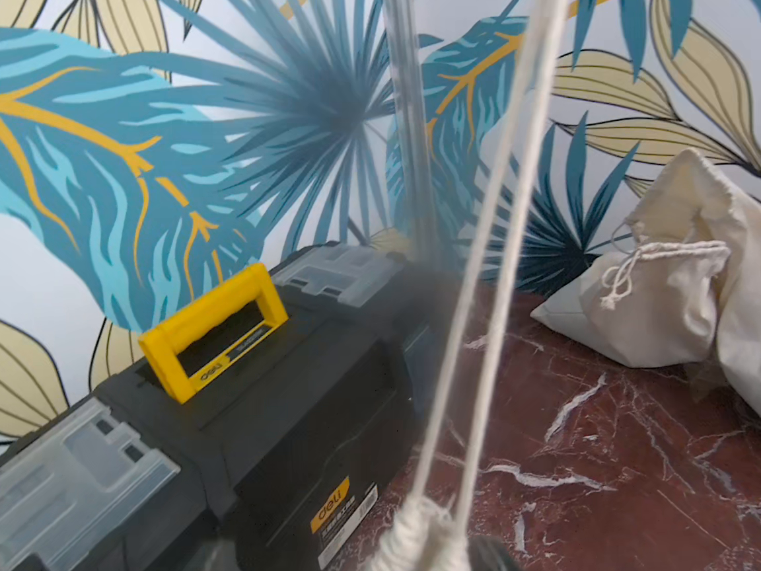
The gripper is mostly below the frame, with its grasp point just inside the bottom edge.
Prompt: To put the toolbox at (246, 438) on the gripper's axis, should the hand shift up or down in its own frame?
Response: down

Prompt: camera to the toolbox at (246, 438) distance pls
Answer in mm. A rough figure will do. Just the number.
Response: 308

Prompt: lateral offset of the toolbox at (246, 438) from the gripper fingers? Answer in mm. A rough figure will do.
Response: 71 left

